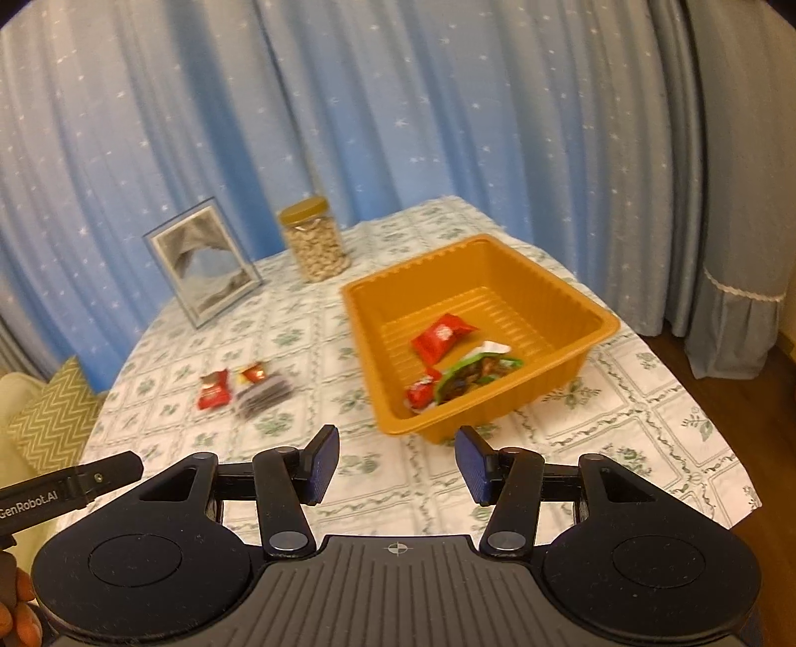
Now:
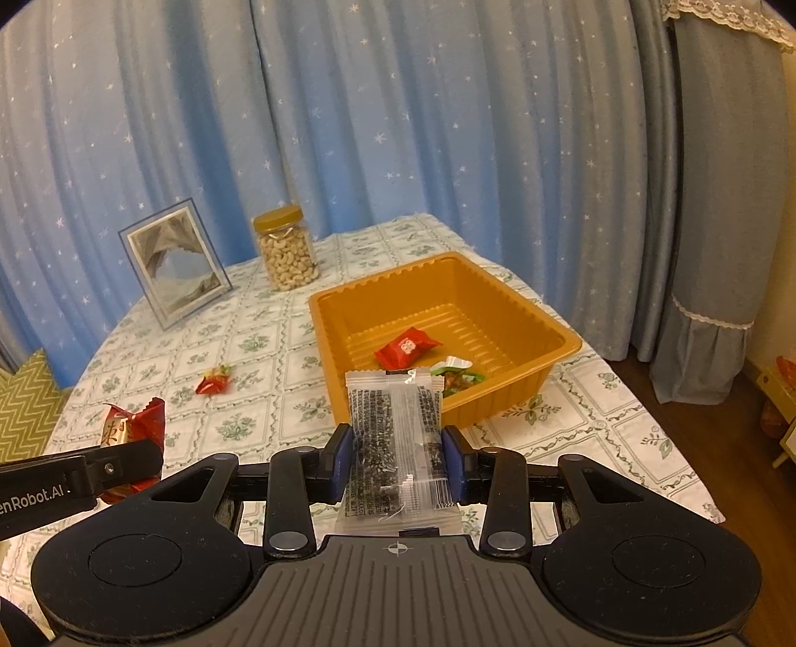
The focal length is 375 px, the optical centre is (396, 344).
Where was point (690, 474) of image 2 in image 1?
[731, 456]
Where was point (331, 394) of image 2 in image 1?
[369, 385]
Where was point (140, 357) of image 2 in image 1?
[174, 358]
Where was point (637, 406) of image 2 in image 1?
[676, 386]
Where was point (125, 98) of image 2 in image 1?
[137, 105]
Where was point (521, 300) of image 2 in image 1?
[555, 280]
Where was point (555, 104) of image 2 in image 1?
[573, 78]
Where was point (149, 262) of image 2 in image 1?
[176, 263]
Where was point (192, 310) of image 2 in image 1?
[223, 308]
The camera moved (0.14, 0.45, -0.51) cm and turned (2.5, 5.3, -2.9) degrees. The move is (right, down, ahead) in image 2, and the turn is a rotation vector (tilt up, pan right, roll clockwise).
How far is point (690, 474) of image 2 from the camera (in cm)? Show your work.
In image 1: (731, 456)
Lens distortion: too large to triangulate
Depth by eye ≈ 22.1 cm
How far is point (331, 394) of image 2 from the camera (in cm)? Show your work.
In image 1: (369, 385)
Lens distortion: small
Without the rotation = (369, 385) rotated by (-2.5, -5.3, 2.9) degrees = (331, 400)
Disparity in y = 400 - 394 = 6 px, too small to triangulate
Depth by eye ≈ 30.8 cm
